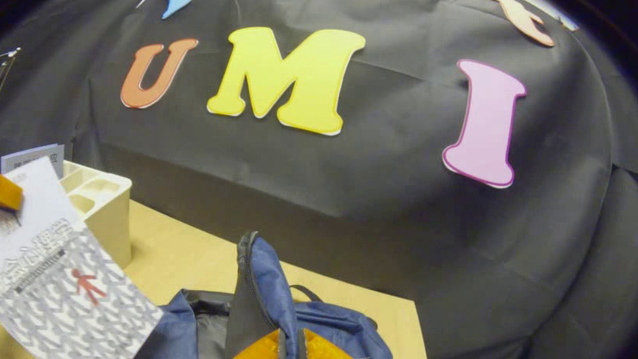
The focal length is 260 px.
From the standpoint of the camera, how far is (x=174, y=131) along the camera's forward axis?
0.624 metres

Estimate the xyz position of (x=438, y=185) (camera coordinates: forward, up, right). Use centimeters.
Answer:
(47.7, -0.1, 24.0)

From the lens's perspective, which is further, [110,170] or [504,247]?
[110,170]

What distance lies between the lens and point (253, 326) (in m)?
0.131

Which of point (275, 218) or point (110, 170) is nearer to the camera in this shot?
point (275, 218)

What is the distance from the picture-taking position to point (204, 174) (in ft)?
2.013

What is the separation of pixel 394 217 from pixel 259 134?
1.187 ft

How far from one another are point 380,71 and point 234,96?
13.49 inches

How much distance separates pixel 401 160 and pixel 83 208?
2.069ft

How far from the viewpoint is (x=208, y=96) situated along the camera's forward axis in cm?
59.7

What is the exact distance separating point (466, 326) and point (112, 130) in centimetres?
131.9

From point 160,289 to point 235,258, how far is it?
8.29 inches

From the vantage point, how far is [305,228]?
22.42 inches

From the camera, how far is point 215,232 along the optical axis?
0.642 meters

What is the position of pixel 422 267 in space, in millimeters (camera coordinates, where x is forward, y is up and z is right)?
(514, -209, 243)

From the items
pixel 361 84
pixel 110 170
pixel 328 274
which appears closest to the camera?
pixel 361 84

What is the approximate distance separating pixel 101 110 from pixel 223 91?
24.01 inches

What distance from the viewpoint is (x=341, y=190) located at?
535 millimetres

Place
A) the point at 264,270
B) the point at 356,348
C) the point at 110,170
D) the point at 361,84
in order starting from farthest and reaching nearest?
the point at 110,170
the point at 361,84
the point at 356,348
the point at 264,270

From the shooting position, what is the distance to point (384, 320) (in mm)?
457

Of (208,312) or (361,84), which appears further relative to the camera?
(361,84)

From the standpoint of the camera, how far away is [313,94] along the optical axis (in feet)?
1.761

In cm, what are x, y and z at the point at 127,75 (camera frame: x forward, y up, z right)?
(65.7, 49.6, -64.7)
